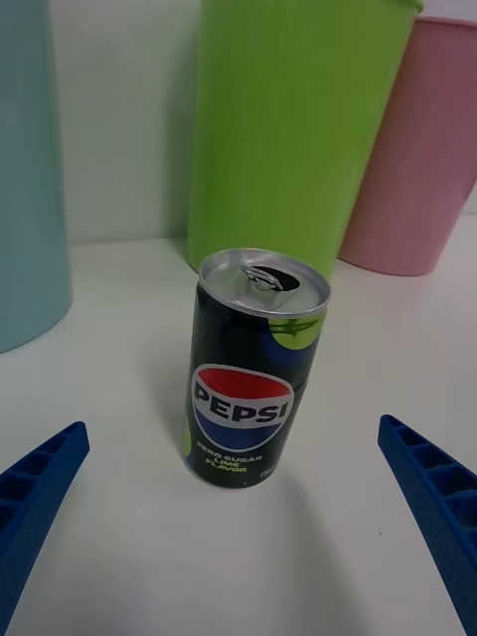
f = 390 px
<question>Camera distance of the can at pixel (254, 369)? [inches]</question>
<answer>Close to 5.7 in.</answer>
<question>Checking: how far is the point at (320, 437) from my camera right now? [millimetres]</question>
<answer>I'd say 224 mm.</answer>
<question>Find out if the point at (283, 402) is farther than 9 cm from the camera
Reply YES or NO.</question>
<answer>YES</answer>
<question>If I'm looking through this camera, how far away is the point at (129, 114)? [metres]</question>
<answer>Roughly 0.347 m.</answer>
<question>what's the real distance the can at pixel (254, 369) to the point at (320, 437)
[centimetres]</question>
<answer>About 10.2 cm.</answer>
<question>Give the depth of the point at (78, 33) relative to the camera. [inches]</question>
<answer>I'd say 11.8 in.</answer>
